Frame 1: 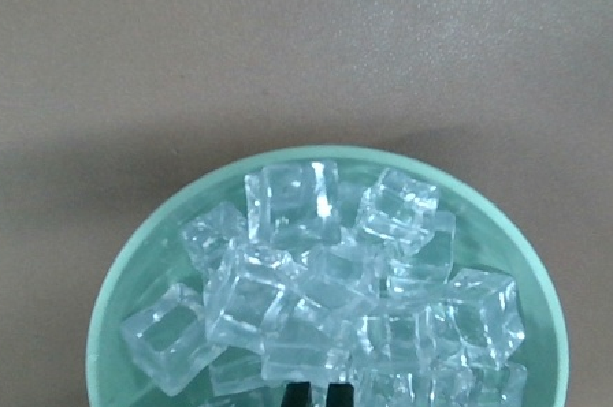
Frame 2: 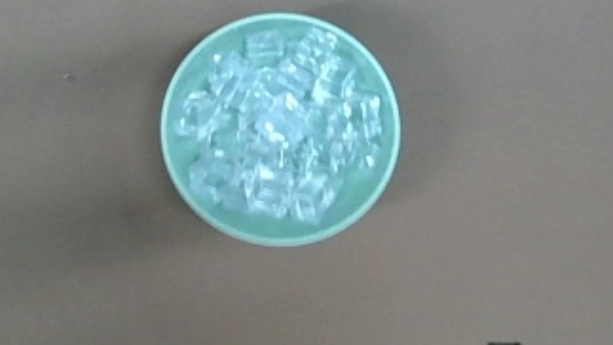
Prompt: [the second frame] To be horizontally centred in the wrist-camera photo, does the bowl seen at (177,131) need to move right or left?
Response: right

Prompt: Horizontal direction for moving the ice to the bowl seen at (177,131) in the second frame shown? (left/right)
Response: left

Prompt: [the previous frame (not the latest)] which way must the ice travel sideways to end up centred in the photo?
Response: right

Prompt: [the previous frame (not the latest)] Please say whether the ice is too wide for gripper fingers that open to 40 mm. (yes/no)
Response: no

